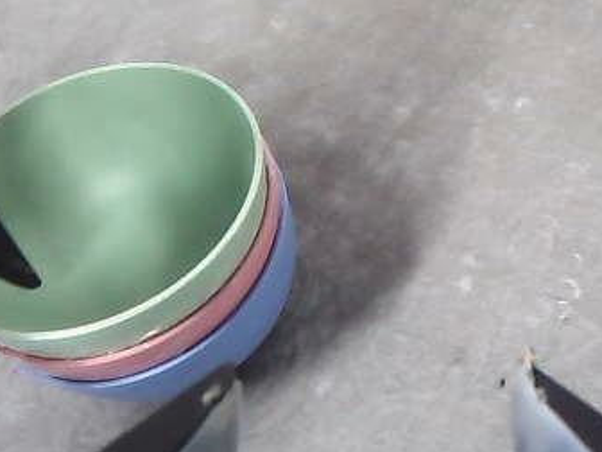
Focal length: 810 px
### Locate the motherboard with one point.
I can't see the motherboard here.

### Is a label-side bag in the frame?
No.

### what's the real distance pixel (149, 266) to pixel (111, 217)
0.032 m or so.

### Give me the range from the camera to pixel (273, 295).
It's roughly 0.372 m from the lens.

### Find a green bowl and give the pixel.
(133, 183)

